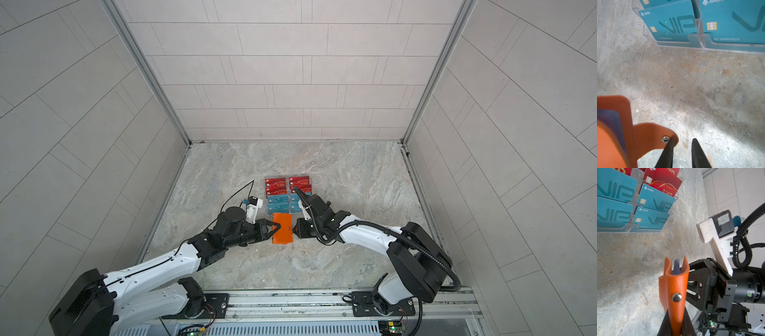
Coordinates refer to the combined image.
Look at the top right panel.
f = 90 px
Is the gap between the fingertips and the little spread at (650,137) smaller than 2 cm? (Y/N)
N
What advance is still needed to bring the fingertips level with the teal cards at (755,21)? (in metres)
Something like 0.037 m.
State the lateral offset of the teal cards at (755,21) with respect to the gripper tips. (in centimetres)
Best guess: 6.6 cm to the right.
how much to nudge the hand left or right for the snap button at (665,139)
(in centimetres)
My estimate is 1.4 cm to the left.
